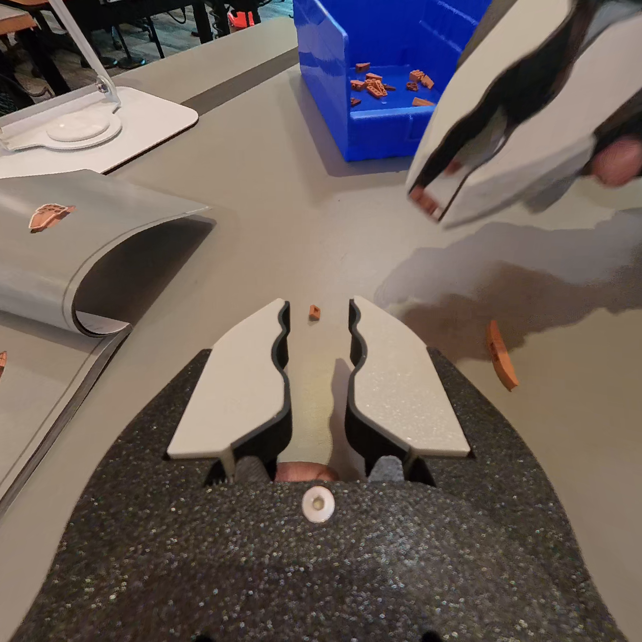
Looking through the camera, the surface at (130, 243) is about 23 cm away.
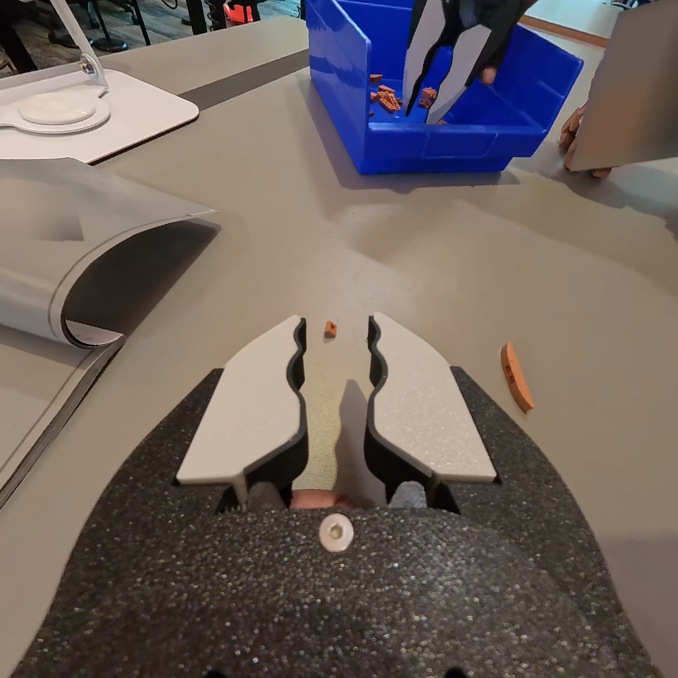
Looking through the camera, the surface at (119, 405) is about 16 cm away.
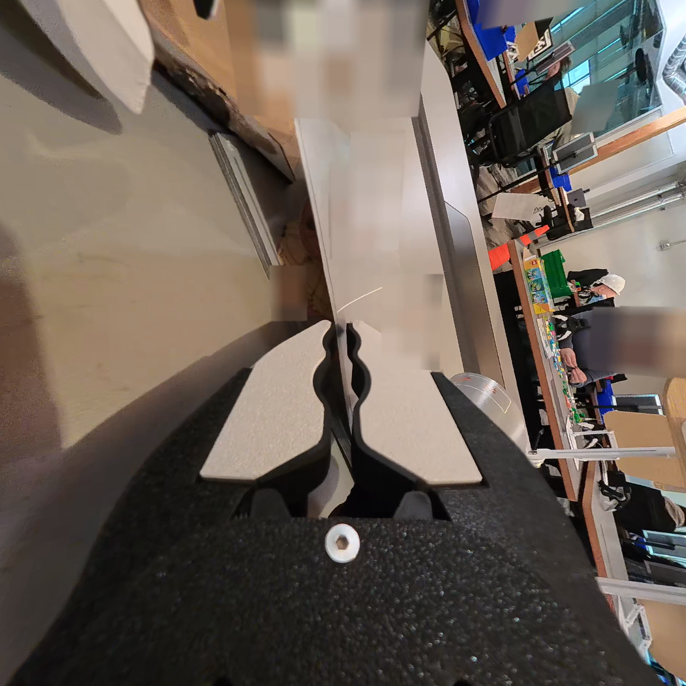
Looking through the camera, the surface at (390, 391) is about 9 cm away.
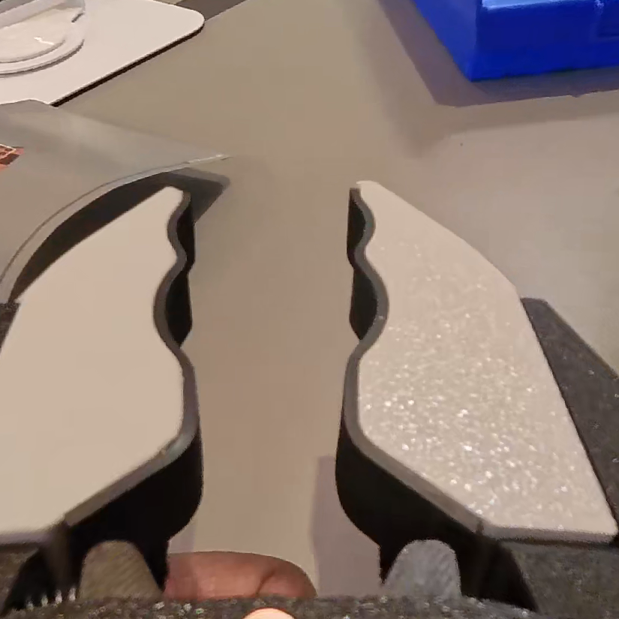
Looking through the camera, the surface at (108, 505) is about 7 cm away.
